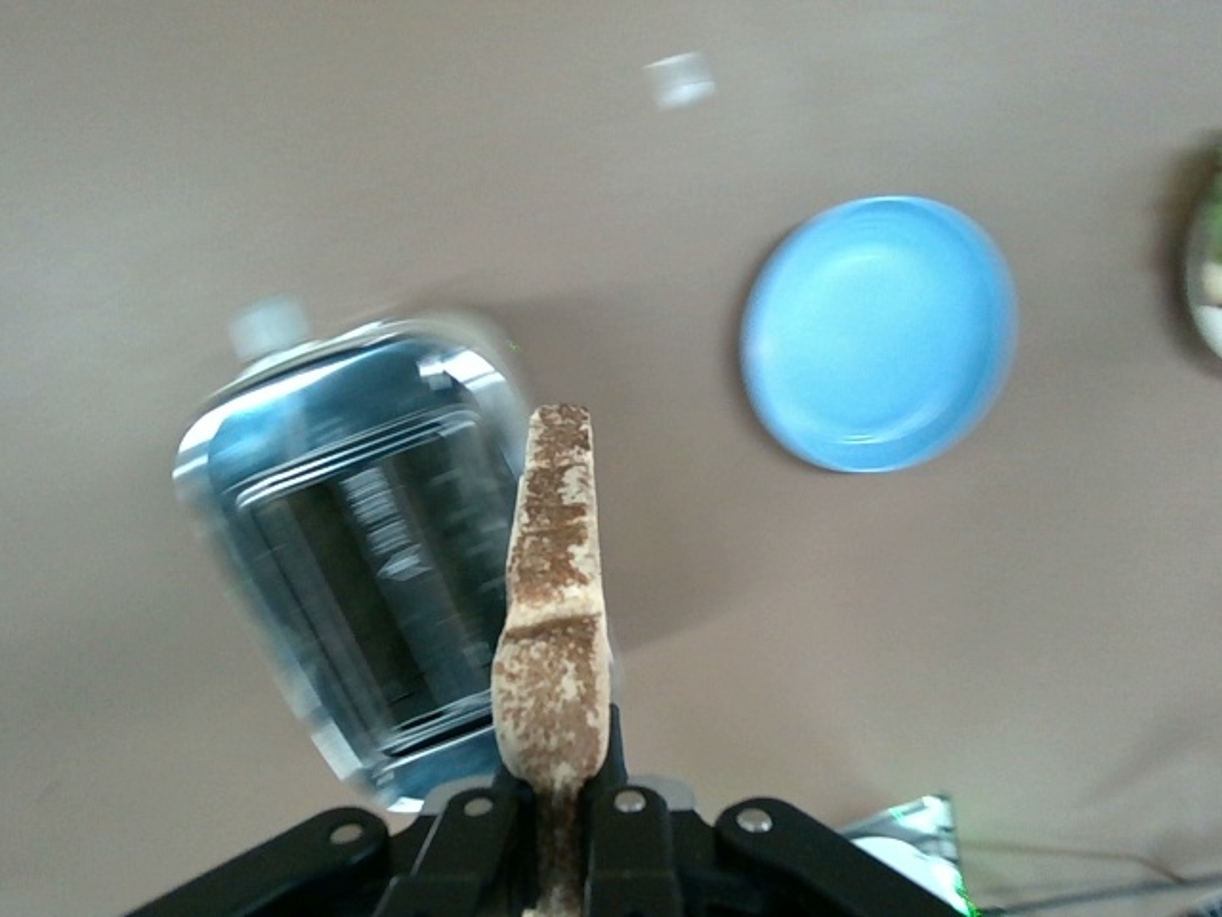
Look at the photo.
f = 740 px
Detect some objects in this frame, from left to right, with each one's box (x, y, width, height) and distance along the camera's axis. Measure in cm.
1. silver toaster: [174, 317, 353, 493]; 34.5 cm
2. white plastic piece: [229, 296, 80, 67]; 48.8 cm
3. white plastic piece: [645, 52, 71, 57]; 49.0 cm
4. blue plate: [741, 197, 275, 275]; 55.0 cm

